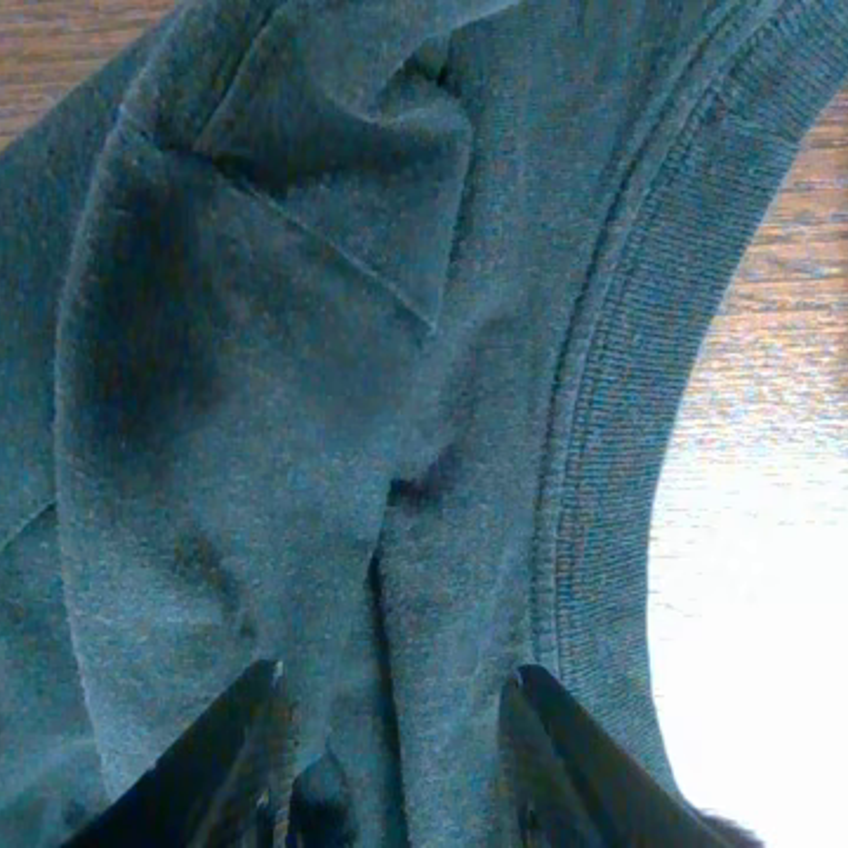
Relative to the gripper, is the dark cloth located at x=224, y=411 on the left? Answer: yes
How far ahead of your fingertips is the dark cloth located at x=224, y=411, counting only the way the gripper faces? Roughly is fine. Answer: 7 cm
